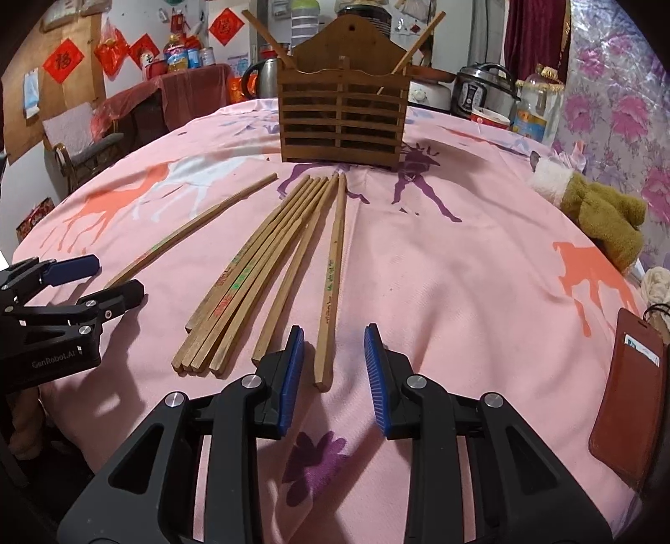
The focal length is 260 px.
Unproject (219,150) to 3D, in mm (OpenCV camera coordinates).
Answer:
(-157, -160, 299)

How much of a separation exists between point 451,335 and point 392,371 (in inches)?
2.11

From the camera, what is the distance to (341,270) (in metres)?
0.157

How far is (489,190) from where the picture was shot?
10.02 inches

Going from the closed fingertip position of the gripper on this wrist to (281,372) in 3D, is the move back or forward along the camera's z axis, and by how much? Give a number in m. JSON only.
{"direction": "back", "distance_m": 0.049}

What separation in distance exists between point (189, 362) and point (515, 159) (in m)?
0.571

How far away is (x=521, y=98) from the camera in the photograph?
52.8cm

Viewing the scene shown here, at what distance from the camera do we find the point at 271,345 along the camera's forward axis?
0.120 metres

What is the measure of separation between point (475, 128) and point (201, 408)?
72.3 centimetres

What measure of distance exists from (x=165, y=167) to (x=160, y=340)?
0.280 metres

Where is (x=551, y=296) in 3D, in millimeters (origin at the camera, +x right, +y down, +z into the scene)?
(159, 21, 140)

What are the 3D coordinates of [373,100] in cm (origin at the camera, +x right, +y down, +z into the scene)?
(4.0, -17.7, 23.0)

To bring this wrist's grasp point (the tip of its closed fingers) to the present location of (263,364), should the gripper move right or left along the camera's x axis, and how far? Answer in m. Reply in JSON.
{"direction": "left", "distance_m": 0.027}

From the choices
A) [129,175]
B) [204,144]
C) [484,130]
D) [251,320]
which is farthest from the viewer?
[484,130]

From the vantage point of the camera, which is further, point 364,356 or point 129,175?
point 129,175

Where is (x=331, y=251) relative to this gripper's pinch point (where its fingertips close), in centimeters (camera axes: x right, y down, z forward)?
(-0.4, -4.8, 4.2)

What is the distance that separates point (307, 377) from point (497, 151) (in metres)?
0.529

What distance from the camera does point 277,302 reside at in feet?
0.453

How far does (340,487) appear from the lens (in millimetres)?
70

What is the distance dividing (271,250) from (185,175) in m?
0.205

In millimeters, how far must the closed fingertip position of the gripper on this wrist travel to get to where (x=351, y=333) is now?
10

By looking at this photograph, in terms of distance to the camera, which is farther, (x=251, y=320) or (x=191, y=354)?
(x=251, y=320)

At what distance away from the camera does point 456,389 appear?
101 mm

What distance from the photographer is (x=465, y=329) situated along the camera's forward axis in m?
0.122

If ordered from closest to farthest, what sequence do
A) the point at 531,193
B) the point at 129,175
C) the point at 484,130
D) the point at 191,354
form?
the point at 191,354, the point at 531,193, the point at 129,175, the point at 484,130

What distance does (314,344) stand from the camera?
0.396ft

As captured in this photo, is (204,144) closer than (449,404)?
No
